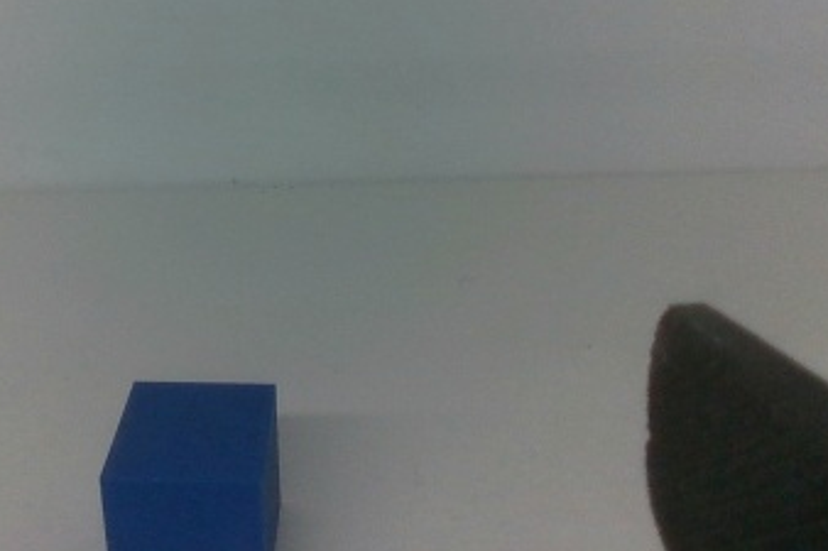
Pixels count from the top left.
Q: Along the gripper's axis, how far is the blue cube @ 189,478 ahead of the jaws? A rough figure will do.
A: 17 centimeters.
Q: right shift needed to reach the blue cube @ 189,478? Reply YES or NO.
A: NO
